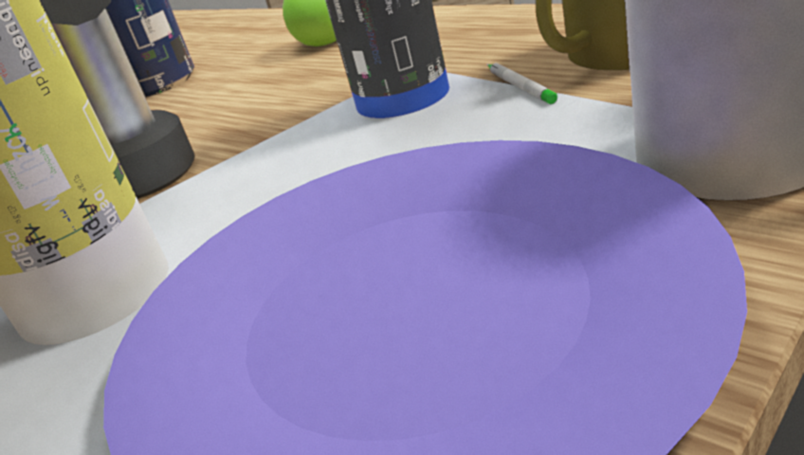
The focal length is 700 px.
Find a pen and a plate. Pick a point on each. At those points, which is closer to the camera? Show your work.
Pen: at (523, 83), depth ≈ 43.8 cm
Plate: at (441, 315), depth ≈ 26.9 cm
Comparison: 26.9 < 43.8
Closer: plate
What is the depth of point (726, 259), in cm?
24.2
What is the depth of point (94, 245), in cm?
30.9
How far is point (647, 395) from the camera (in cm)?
20.3
